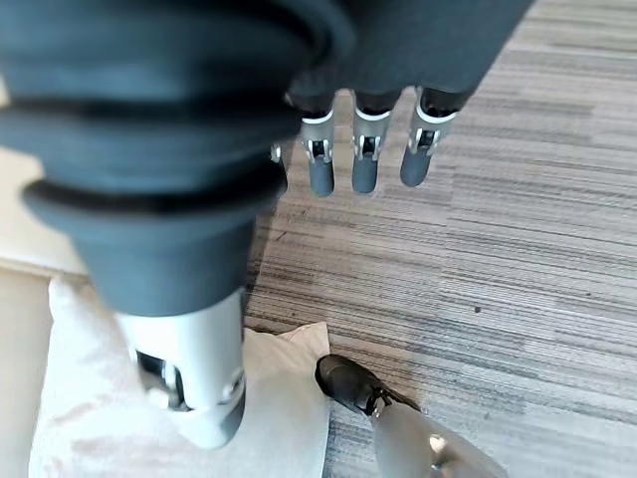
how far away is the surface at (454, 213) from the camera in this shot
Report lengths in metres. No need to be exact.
~0.60 m
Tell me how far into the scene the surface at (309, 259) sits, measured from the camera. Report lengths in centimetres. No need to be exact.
~61 cm
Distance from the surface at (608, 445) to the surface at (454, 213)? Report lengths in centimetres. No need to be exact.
~43 cm
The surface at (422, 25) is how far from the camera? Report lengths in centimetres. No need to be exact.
~6 cm
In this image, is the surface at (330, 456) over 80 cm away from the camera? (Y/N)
N
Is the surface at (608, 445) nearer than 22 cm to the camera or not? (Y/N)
N
